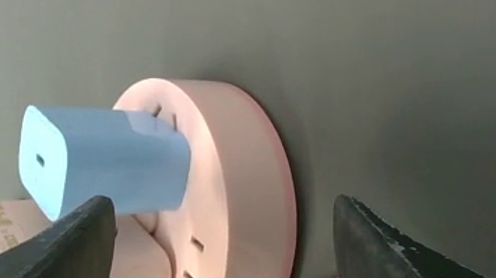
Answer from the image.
Trimming a strip off just one side edge, which side, right or left, would you crop to cut out the pink socket but keep the blue plug?
A. left B. right
-> B. right
If the image were flipped left-to-right, on which side of the pink socket would the blue plug be, right or left?
A. right B. left
-> A. right
